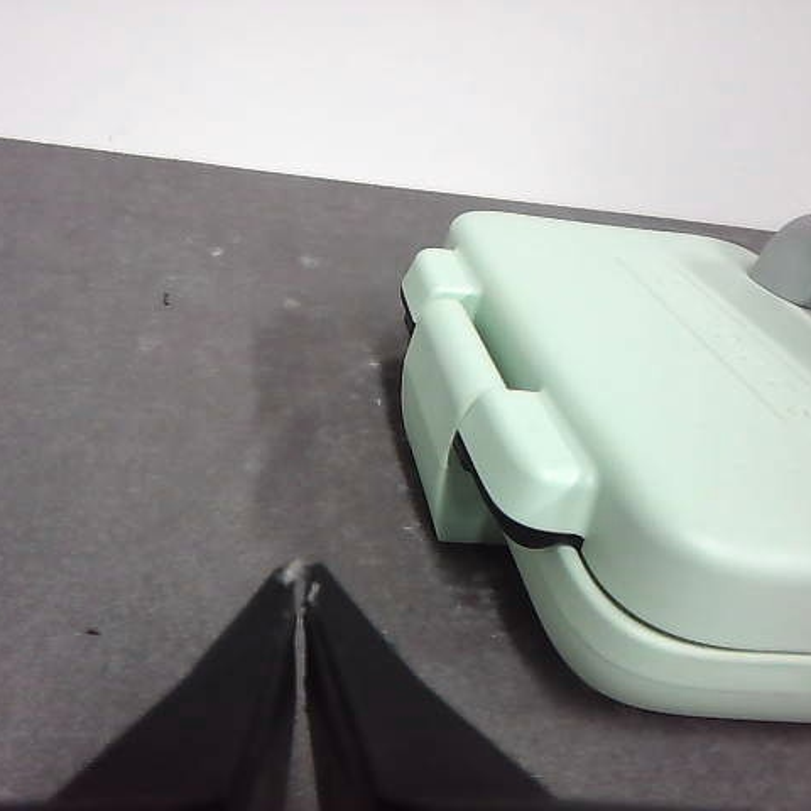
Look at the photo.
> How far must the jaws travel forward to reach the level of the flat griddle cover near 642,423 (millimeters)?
113
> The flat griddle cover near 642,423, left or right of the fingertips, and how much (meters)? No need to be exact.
right by 0.10
